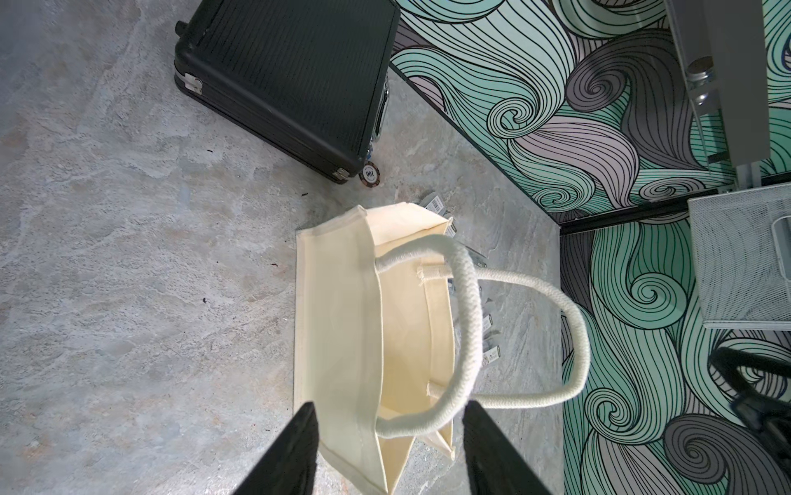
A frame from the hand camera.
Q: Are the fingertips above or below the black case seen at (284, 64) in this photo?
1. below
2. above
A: 1
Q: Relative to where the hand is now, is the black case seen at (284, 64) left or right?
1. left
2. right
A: 1
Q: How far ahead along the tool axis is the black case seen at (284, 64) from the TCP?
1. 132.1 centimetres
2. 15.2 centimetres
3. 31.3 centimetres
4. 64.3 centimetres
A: 3
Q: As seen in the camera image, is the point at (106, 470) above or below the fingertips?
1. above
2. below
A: 2
